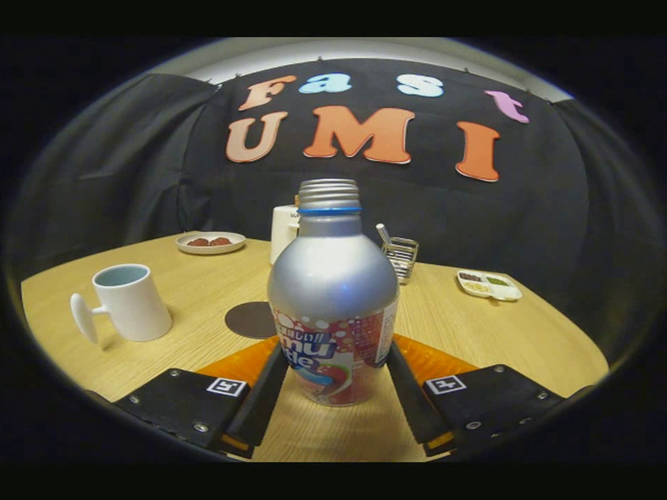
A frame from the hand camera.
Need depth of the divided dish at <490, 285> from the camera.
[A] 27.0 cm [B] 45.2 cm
B

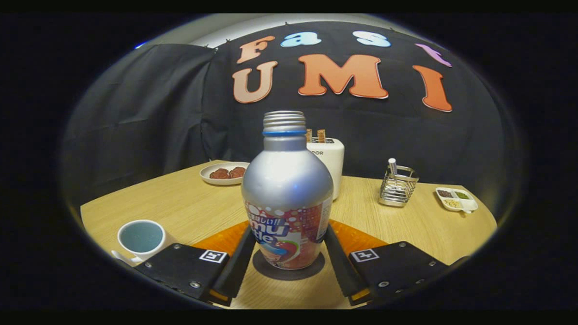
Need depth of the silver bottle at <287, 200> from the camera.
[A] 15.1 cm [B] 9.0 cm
B

